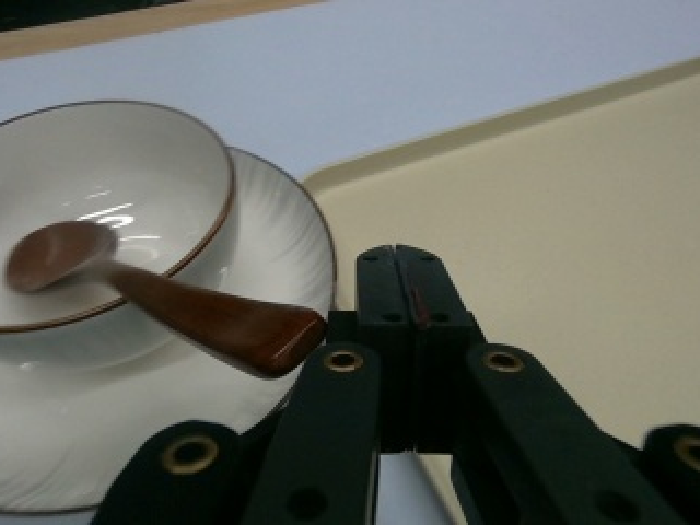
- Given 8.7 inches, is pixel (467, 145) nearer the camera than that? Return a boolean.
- false
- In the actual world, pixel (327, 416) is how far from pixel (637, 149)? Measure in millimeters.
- They're about 363 millimeters apart.
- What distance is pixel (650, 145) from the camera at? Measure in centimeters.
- I'd estimate 34.3 centimeters.
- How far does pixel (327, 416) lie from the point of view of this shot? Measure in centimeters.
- Depth: 6.1 centimeters.
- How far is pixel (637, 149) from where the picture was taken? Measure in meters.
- Close to 0.340 meters.
